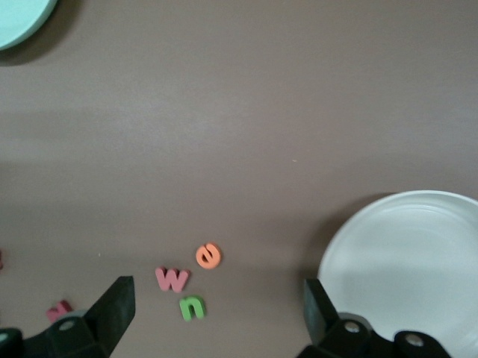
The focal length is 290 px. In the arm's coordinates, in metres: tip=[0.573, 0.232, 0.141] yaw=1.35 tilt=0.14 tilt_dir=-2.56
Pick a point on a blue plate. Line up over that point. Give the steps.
Blue plate: at (22, 16)
Spot straight below the gripper: (243, 233)
Error right in the picture ≈ -0.238 m
Error up in the picture ≈ 0.238 m
Picture right, in the arm's axes = (cos(yaw), sin(yaw)) = (cos(1.35), sin(1.35)) = (0.219, 0.976)
Picture up, in the arm's axes = (-sin(yaw), cos(yaw)) = (-0.976, 0.219)
Move = error right * picture right + error up * picture up = -0.238 * (0.219, 0.976) + 0.238 * (-0.976, 0.219) = (-0.284, -0.180) m
New position = tip + move = (0.573, 0.232) + (-0.284, -0.180) = (0.289, 0.052) m
Length of the move = sqrt((-0.284)^2 + (-0.180)^2) = 0.336 m
Lined up already (within 0.02 m)? 0.336 >= 0.02, so no
